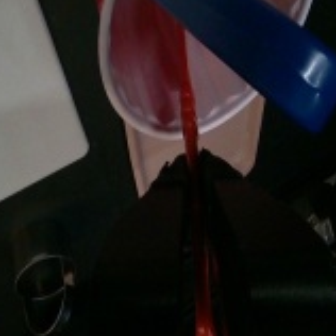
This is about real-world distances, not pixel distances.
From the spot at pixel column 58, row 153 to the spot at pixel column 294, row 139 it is 33 cm.
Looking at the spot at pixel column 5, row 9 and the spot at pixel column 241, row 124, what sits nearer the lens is the spot at pixel column 5, row 9.
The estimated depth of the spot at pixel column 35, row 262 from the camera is 33 cm.
